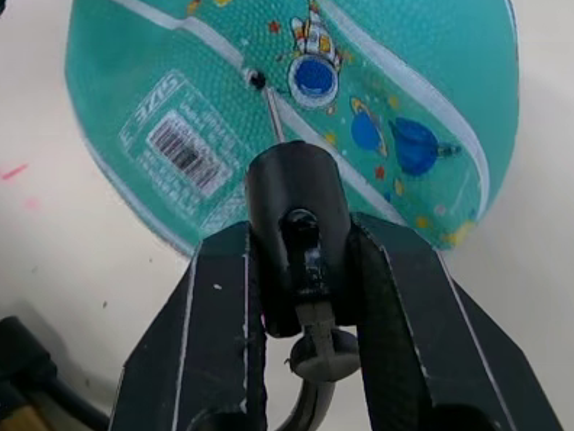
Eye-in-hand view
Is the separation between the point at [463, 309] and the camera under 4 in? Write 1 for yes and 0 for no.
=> 1
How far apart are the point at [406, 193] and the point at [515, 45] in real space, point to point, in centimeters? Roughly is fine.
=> 6 cm.
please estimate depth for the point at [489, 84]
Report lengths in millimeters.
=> 171 mm.
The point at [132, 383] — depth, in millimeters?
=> 64 mm.
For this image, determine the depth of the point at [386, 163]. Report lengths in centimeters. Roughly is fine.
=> 18 cm.
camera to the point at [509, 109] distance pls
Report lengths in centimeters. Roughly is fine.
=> 18 cm.
